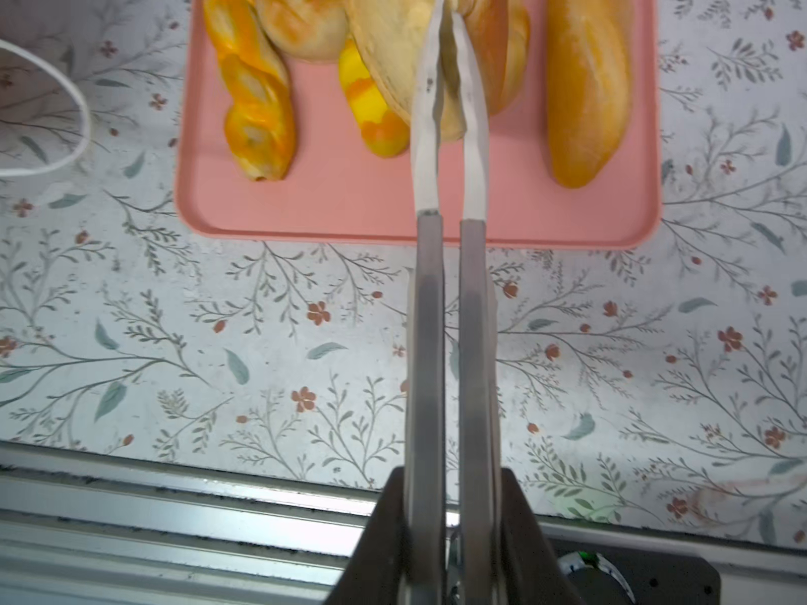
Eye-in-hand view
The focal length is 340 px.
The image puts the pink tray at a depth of 27.4 cm.
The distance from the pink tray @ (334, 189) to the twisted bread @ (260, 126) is 6.4 cm.
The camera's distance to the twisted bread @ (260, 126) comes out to 25.1 cm.
